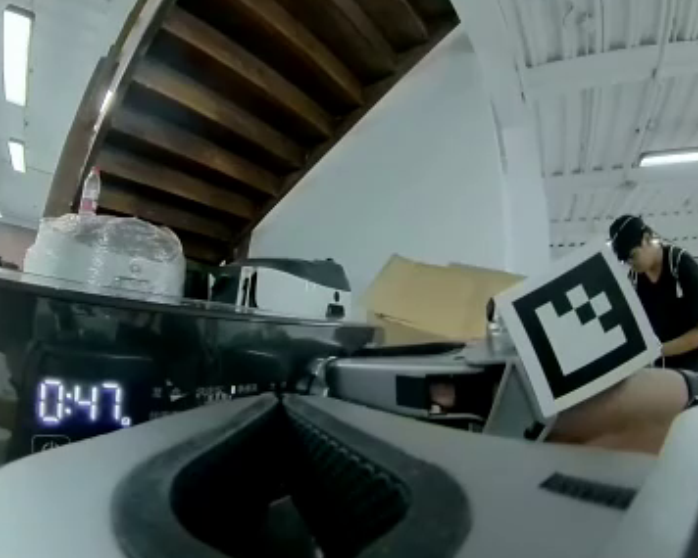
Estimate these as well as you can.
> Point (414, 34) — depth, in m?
1.39 metres
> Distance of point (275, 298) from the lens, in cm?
124 centimetres
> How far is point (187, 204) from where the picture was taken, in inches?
70 inches
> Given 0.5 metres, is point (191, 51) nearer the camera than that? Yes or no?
no
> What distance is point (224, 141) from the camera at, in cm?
153 centimetres
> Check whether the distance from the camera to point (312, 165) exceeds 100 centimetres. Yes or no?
yes
